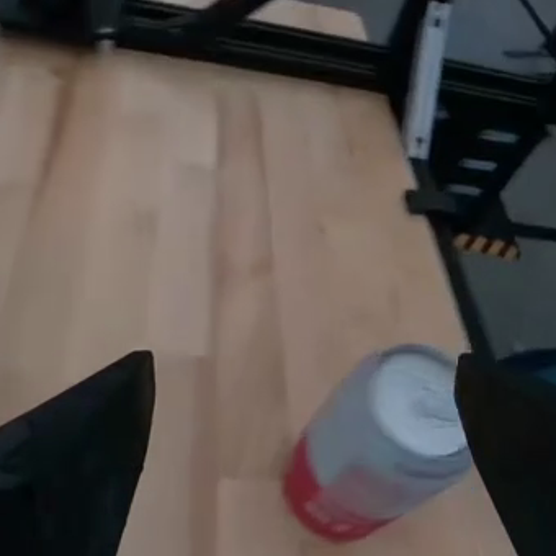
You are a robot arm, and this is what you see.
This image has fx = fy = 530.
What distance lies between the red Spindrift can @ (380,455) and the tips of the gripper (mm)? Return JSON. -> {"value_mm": 124}
